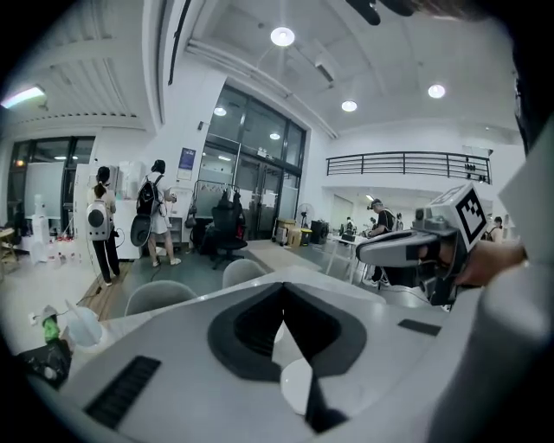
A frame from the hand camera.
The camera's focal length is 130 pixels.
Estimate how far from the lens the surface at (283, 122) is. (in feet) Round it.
13 feet

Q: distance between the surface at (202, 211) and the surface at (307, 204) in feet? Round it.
11 feet

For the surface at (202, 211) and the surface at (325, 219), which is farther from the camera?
The surface at (325, 219)

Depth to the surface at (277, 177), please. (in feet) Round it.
13 feet

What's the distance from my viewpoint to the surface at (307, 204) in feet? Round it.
15 feet

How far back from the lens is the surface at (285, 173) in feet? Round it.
14 feet

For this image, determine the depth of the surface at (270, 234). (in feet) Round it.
14 feet

